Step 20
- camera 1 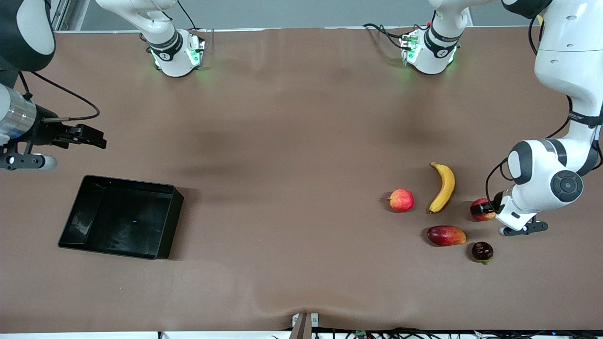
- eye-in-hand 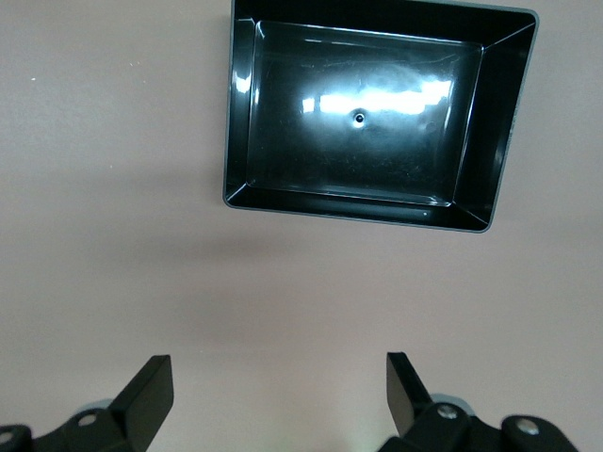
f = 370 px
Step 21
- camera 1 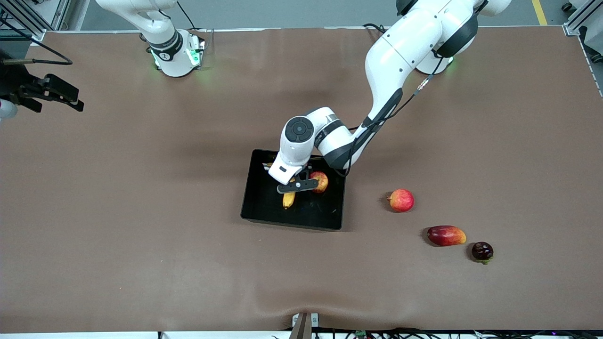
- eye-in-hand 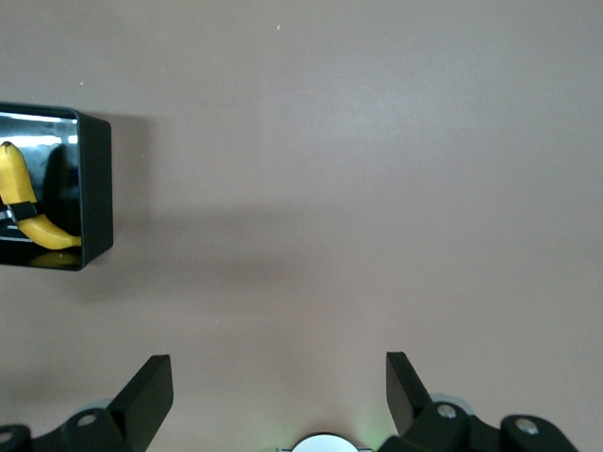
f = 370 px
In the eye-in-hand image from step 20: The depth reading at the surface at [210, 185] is 52.9 cm.
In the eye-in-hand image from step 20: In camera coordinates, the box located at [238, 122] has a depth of 45.9 cm.
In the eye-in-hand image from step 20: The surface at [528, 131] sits 49.8 cm from the camera.
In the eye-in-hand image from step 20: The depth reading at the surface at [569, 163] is 50.6 cm.
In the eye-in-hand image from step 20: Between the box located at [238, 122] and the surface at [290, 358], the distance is 38.2 cm.
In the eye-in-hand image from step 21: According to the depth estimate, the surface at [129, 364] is 70.0 cm from the camera.
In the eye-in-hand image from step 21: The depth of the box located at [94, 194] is 57.2 cm.
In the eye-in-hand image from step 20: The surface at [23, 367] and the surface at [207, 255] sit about 39.0 cm from each other.
